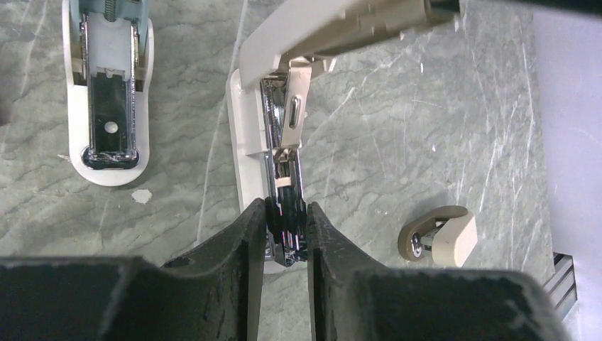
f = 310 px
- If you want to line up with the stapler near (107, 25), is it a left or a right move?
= left
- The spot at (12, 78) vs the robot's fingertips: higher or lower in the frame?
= higher
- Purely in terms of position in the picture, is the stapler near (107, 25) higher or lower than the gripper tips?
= higher
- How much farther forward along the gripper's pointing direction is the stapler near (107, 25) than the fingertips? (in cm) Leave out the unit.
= 2.8
